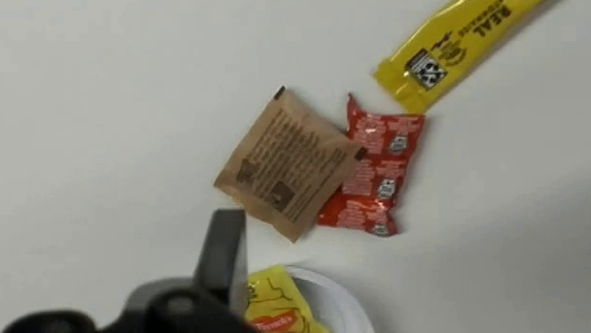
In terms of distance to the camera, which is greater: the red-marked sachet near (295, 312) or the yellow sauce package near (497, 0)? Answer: The red-marked sachet.
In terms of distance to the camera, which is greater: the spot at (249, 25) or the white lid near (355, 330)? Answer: The white lid near (355, 330).
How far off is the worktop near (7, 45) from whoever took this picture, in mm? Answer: 319 mm.
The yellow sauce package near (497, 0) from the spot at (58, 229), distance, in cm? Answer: 23.6 cm.
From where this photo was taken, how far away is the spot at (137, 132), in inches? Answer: 13.0 in.
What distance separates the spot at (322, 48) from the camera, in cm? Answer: 30.4 cm.
